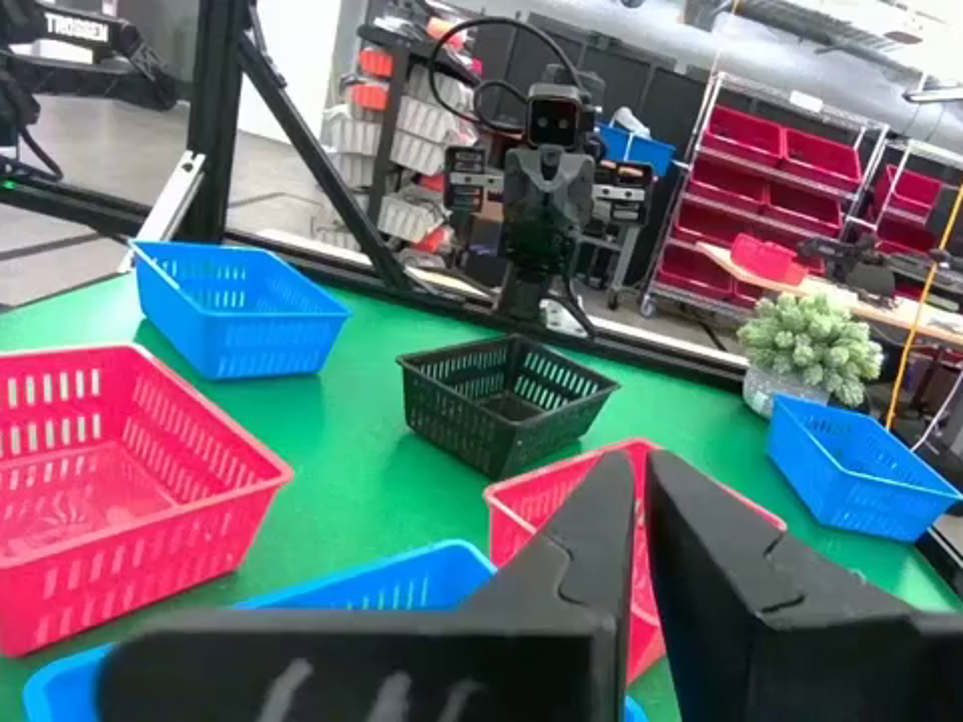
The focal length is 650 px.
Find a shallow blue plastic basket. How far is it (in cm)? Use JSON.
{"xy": [245, 317], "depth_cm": 44.0}
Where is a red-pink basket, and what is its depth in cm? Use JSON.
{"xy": [103, 484], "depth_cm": 32.6}
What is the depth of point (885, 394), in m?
4.088
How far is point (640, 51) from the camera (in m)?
4.587
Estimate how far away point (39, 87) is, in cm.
71.5
